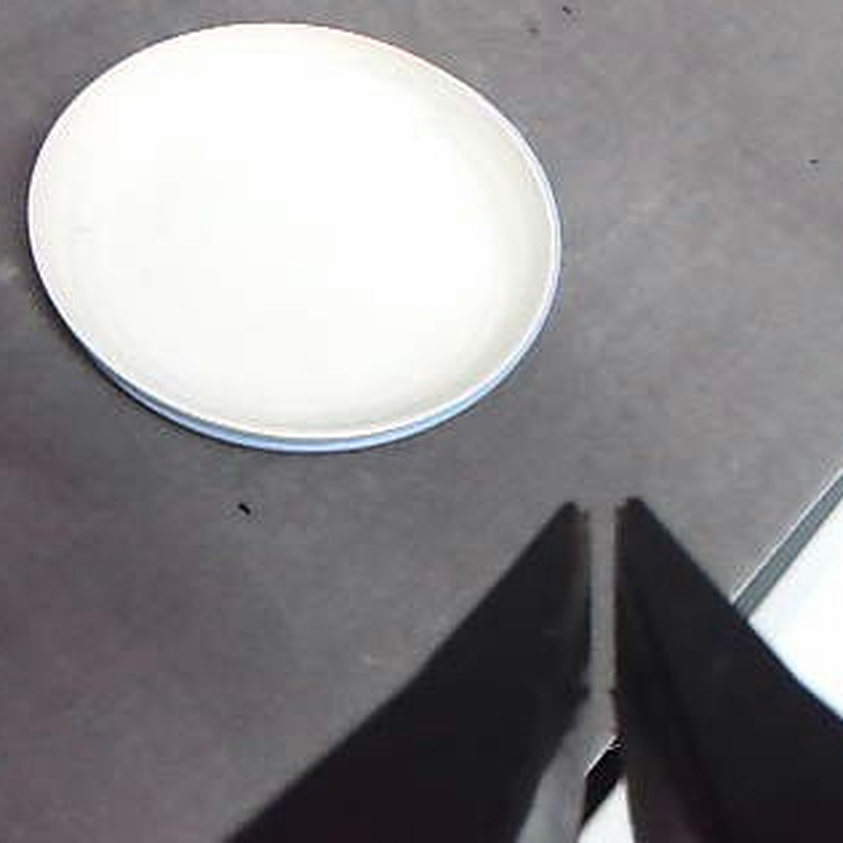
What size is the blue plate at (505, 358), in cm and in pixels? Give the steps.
Actual span ≈ 21.0 cm
Opposite edges: (28, 238), (558, 238)
Span in pixels = 558 − 28 = 530 px
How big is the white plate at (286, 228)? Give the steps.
Actual span ≈ 20.9 cm
Opposite edges: (30, 238), (558, 238)
Span in pixels = 558 − 30 = 528 px
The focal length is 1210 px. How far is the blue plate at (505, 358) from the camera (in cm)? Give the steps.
Distance = focal length × actual span ÷ span in pixels = 1210 × 21.0 ÷ 530 = 47.9 cm
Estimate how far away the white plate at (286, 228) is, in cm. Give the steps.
Distance = focal length × actual span ÷ span in pixels = 1210 × 20.9 ÷ 528 = 47.9 cm
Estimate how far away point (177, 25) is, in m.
0.561
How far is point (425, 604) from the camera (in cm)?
44.4
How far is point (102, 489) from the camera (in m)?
0.439
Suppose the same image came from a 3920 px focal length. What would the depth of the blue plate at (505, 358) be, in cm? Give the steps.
Distance = focal length × actual span ÷ span in pixels = 3920 × 21.0 ÷ 530 = 155.3 cm
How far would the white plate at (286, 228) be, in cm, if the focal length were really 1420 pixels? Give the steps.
Distance = focal length × actual span ÷ span in pixels = 1420 × 20.9 ÷ 528 = 56.2 cm
